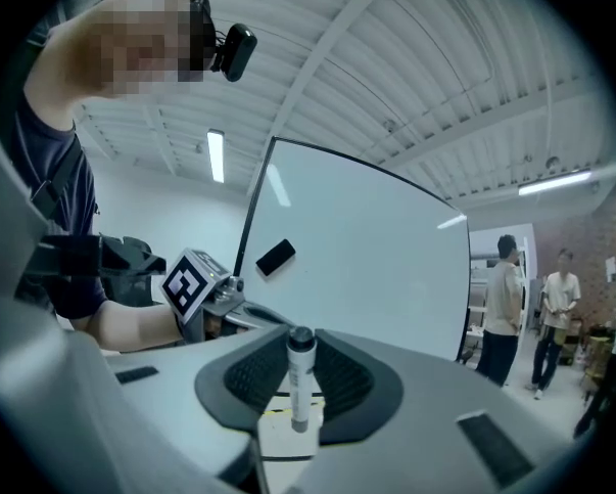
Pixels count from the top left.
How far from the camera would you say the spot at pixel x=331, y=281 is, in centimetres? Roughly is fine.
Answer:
Close to 47 centimetres.
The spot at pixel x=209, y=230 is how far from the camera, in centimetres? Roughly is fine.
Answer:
I'd estimate 277 centimetres.
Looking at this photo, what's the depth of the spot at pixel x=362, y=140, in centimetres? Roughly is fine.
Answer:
Maybe 167 centimetres.
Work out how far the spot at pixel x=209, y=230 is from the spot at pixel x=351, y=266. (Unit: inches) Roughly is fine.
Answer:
Approximately 124 inches.
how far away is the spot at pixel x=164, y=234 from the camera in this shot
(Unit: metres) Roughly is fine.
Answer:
I'd estimate 2.33 metres.
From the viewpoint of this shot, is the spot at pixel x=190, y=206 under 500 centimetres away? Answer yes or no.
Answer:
yes
